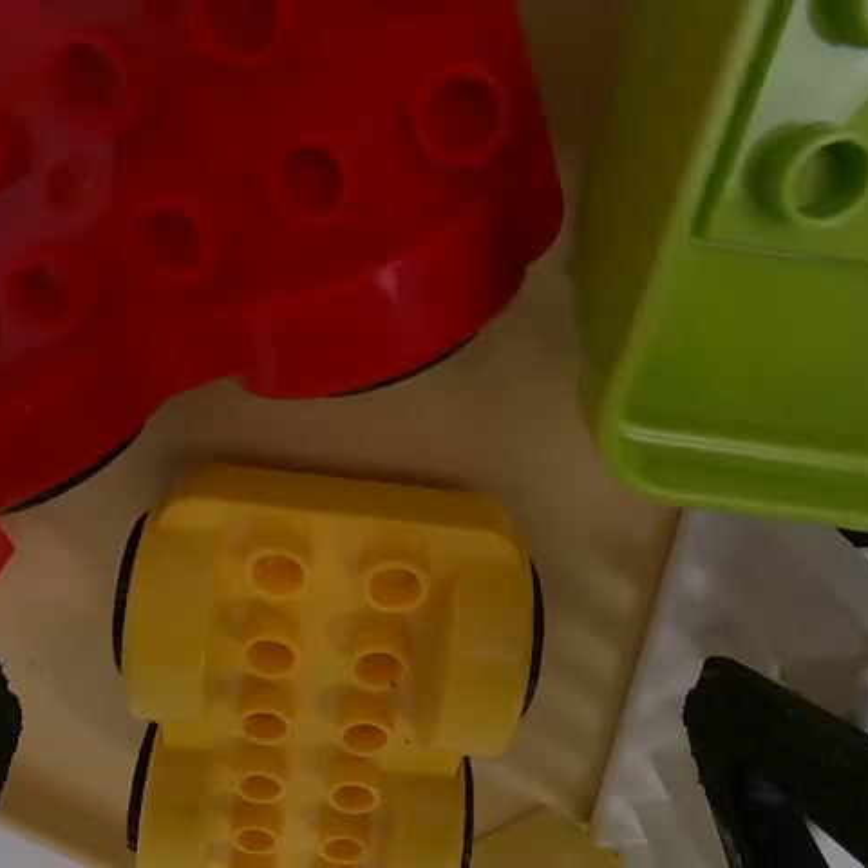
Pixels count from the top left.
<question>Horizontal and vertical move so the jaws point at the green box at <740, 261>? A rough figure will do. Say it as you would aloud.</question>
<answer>Four centimetres right, six centimetres up.</answer>
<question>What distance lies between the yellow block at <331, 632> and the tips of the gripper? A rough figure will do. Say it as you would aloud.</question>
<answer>One centimetre.</answer>
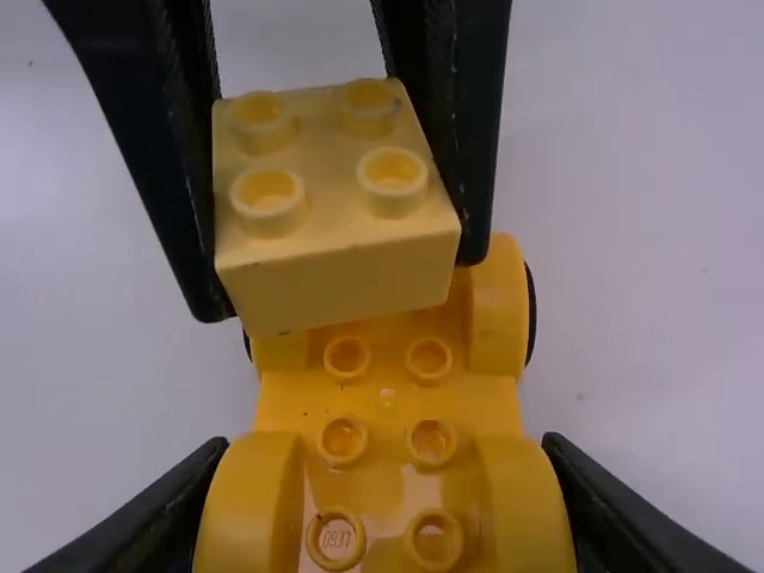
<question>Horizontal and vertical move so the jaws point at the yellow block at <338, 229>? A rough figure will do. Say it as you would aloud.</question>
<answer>One centimetre left, five centimetres up.</answer>
